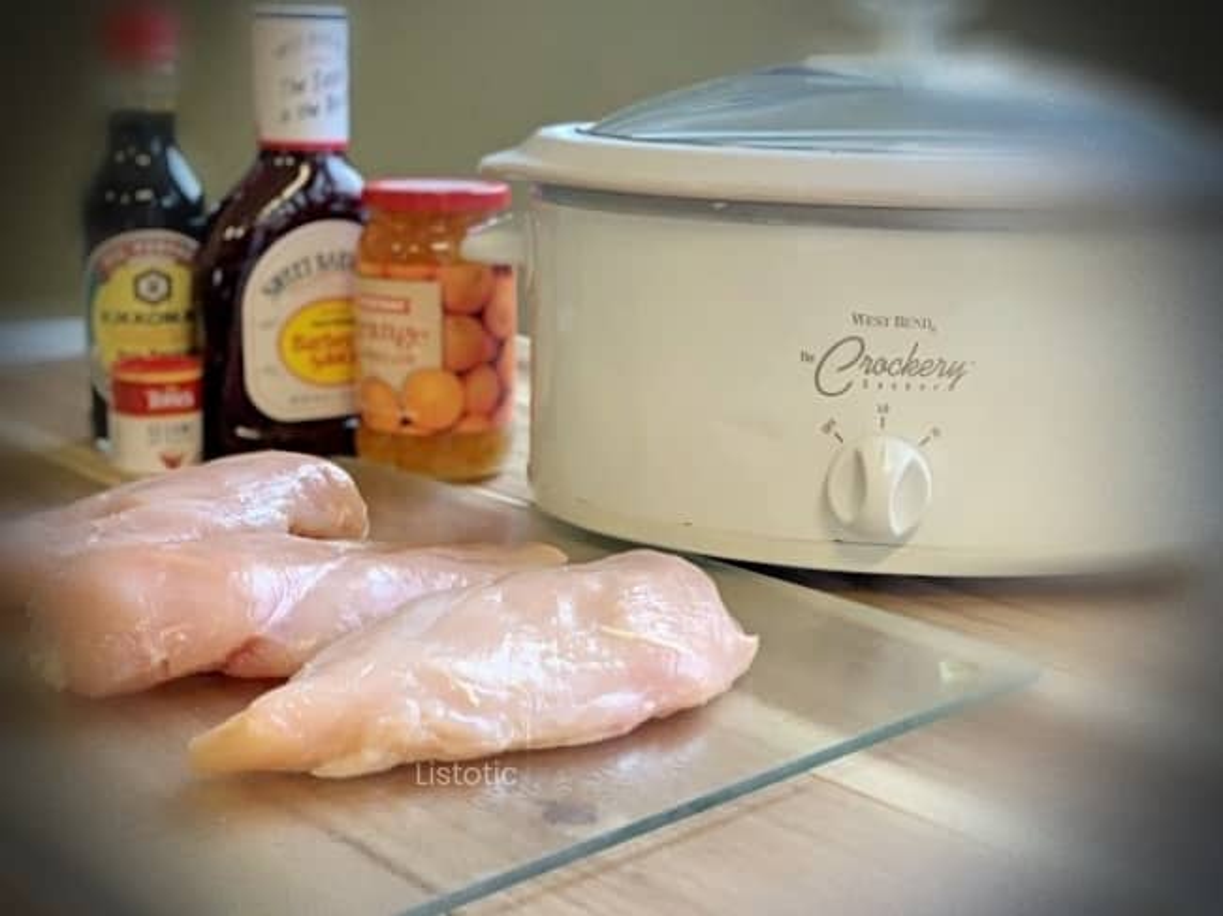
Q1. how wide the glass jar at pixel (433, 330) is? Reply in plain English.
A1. In reality, the glass jar at pixel (433, 330) is 3.0 inches wide.

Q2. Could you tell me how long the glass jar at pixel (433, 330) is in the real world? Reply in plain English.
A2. Along its longest axis, the glass jar at pixel (433, 330) measures 5.6 inches.

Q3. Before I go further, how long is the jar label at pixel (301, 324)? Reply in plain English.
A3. The longest measurement of the jar label at pixel (301, 324) is around 3.8 inches.

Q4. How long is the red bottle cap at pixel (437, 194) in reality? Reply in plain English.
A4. The physical length of the red bottle cap at pixel (437, 194) comes to roughly 2.7 inches.

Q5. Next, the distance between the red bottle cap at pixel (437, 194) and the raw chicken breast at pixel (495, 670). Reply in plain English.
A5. The distance of the red bottle cap at pixel (437, 194) from the raw chicken breast at pixel (495, 670) is about 14.0 inches.

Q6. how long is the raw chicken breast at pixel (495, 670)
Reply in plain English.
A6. Physically, the raw chicken breast at pixel (495, 670) is about 7.6 inches in length.

